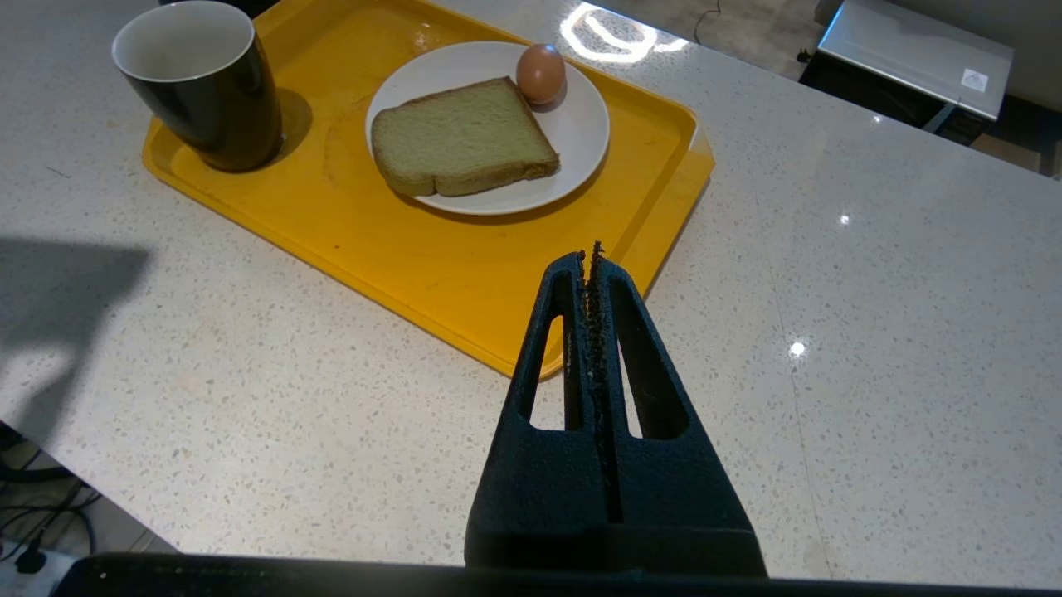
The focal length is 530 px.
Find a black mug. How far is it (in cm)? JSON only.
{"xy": [202, 88], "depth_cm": 35.2}
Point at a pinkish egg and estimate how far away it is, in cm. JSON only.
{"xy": [541, 71], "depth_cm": 44.7}
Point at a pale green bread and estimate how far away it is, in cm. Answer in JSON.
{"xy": [461, 137], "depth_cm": 43.2}
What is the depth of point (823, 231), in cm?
44.0
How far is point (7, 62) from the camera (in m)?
0.48
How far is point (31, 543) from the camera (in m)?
1.01
